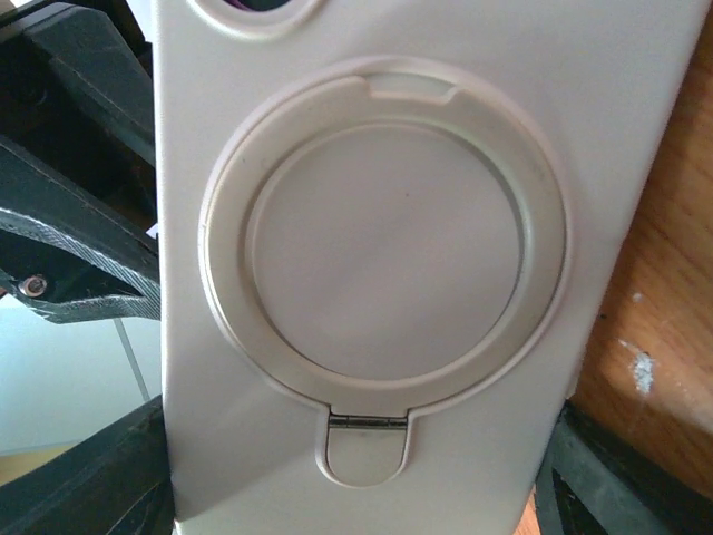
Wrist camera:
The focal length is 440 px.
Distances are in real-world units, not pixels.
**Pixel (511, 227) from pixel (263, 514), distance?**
7.8cm

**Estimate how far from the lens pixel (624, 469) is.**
6.9cm

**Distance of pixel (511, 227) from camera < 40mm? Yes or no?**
no

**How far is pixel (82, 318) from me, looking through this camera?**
12.8cm

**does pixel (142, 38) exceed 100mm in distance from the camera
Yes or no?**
yes

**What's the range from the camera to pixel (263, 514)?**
9.3cm

